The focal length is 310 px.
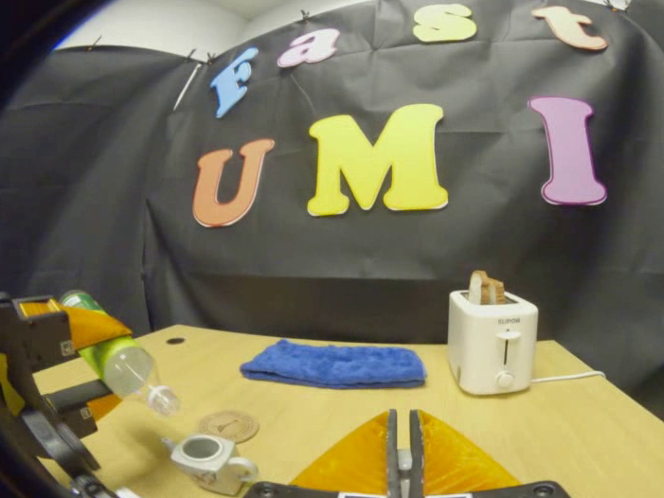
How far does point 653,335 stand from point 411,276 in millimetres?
634

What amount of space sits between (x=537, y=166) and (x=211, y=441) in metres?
0.754

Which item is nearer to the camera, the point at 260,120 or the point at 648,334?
the point at 648,334

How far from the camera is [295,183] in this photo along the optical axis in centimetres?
82.4

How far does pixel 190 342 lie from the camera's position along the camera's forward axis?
76.9 centimetres

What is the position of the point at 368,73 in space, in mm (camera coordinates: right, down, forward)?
(70, -598, 768)

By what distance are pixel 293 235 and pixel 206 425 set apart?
1.849 feet

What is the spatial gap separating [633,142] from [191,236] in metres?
1.302

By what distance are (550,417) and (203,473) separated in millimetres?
426

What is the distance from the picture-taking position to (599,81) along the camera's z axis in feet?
1.383

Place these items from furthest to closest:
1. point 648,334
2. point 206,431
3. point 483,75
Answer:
point 483,75 → point 648,334 → point 206,431

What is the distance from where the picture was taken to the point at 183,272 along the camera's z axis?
38.69 inches

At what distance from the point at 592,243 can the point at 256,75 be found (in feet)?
4.182

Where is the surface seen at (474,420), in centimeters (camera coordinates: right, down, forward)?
(17.9, 26.3, 31.5)

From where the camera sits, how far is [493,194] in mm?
572

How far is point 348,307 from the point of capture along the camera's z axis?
0.719m

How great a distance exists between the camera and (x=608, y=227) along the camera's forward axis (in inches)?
17.54

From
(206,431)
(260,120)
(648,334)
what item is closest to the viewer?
(206,431)

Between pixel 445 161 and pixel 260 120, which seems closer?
pixel 445 161

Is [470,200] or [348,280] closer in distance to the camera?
[470,200]

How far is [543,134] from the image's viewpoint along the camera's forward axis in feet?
1.670

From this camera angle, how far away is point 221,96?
1.077m

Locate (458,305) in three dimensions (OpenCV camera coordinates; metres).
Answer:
(0.206, 0.104, 0.459)
